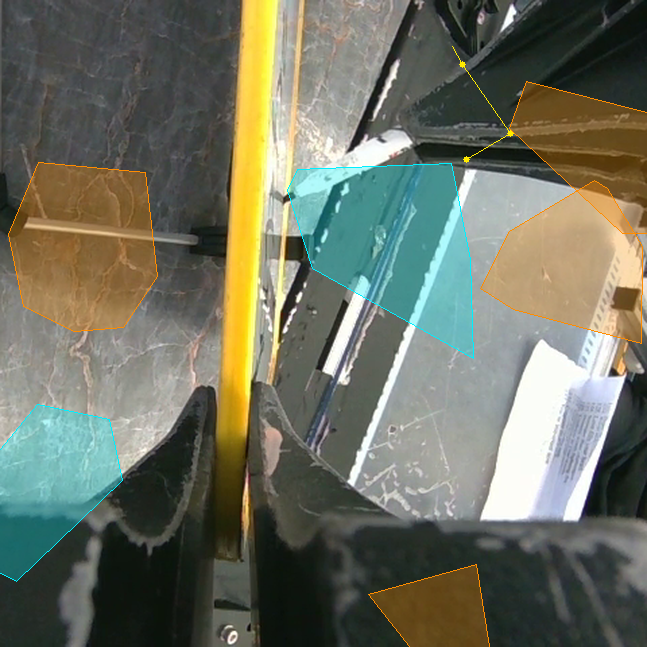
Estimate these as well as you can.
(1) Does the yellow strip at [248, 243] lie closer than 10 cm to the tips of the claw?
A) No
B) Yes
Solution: B
